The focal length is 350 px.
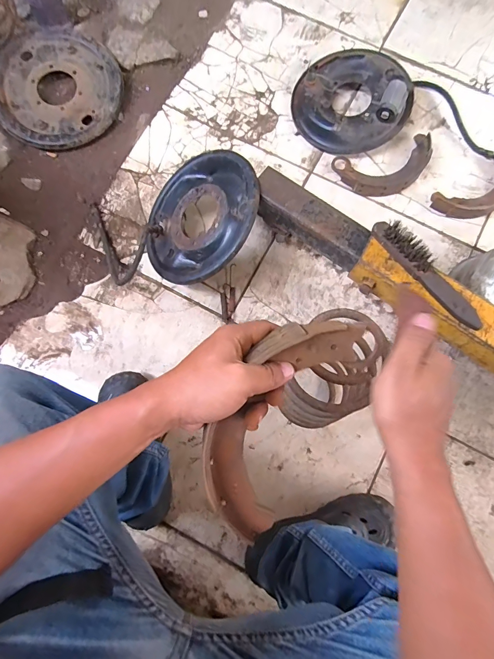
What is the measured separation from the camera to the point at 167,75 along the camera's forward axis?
87.1 cm

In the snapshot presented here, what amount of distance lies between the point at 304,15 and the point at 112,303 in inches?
34.62

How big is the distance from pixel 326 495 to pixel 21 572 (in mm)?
536

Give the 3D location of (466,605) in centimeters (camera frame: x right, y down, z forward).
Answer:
(14.8, 18.6, 23.8)

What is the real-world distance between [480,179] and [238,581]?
994 millimetres

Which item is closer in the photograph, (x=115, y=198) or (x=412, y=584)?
(x=412, y=584)

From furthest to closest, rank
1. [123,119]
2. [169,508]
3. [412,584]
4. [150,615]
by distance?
1. [123,119]
2. [169,508]
3. [150,615]
4. [412,584]

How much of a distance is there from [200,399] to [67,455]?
0.099 metres

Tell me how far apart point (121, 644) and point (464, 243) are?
0.892m

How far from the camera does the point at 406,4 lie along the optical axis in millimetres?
899

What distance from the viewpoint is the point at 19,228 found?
30.53 inches

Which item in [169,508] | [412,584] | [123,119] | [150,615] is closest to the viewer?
[412,584]

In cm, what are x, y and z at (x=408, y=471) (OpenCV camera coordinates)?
(12.1, 10.7, 26.5)

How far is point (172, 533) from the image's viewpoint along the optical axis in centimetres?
67.0

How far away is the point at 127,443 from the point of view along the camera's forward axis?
263 millimetres

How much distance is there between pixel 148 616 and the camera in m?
0.332

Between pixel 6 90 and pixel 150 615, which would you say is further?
pixel 6 90

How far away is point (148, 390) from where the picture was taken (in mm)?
273

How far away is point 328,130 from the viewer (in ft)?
2.612

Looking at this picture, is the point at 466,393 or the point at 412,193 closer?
the point at 466,393

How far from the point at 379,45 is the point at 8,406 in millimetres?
1106

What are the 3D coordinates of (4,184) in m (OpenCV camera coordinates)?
(-0.561, -0.336, 0.818)

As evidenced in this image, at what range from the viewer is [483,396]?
721 millimetres
